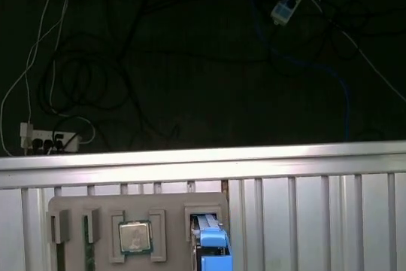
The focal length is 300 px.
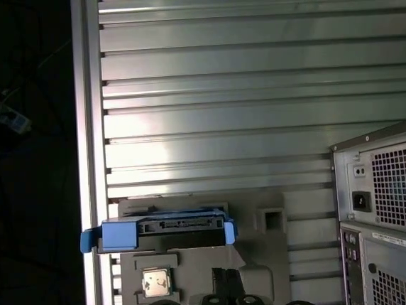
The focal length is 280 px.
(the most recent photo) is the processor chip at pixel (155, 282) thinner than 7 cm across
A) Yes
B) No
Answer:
A)
